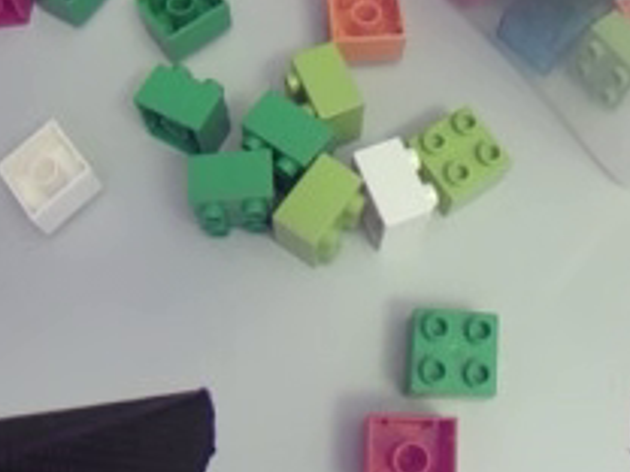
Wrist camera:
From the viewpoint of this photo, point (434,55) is 30.5 centimetres away.
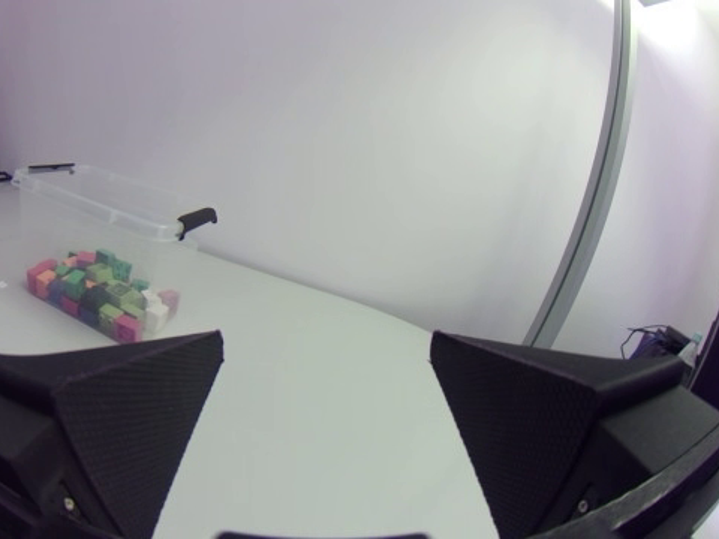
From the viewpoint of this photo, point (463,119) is 75.5 centimetres away.
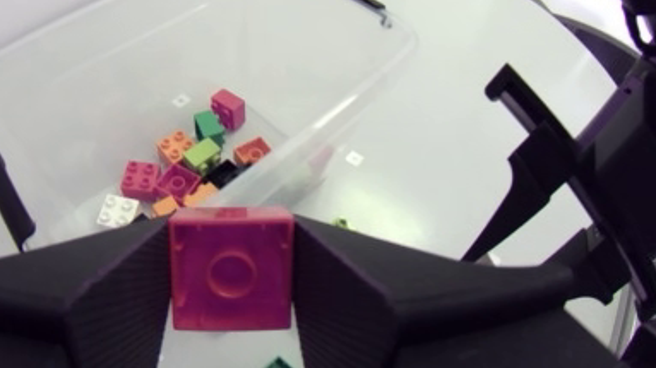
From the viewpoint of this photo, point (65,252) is 5.6 centimetres away.
